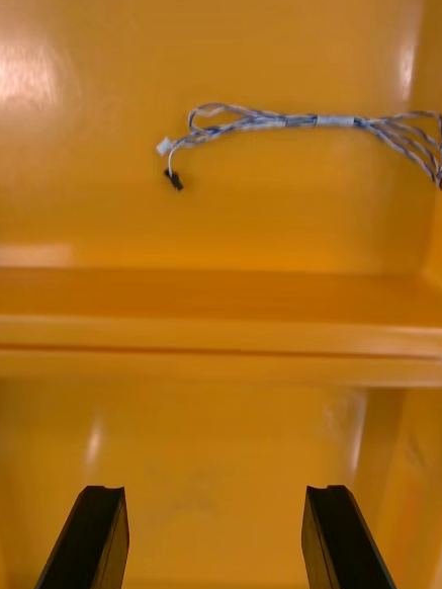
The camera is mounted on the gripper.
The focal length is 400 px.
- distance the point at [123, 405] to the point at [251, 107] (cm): 20.0
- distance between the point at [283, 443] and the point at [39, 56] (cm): 27.4
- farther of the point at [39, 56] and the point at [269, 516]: point at [269, 516]
